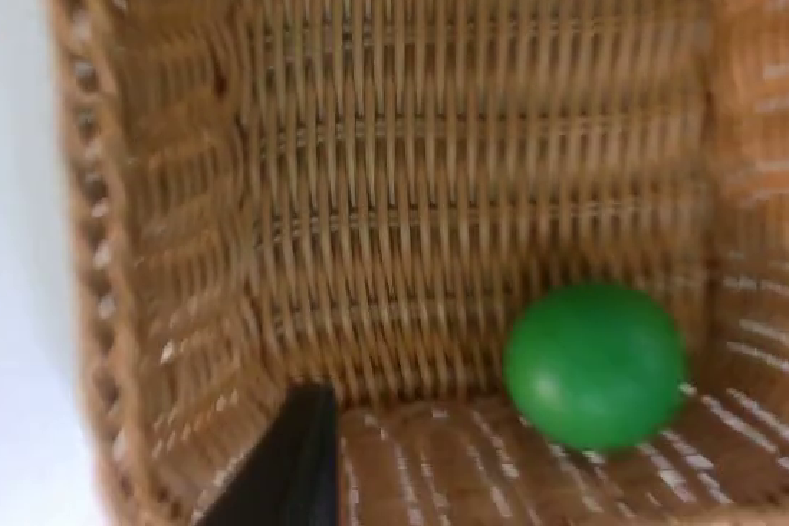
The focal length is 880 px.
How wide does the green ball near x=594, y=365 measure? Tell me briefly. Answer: Looks like 43 millimeters.
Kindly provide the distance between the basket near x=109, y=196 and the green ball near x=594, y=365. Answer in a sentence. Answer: It comes to 117 millimeters.
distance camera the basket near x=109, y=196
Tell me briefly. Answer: 197 millimeters.
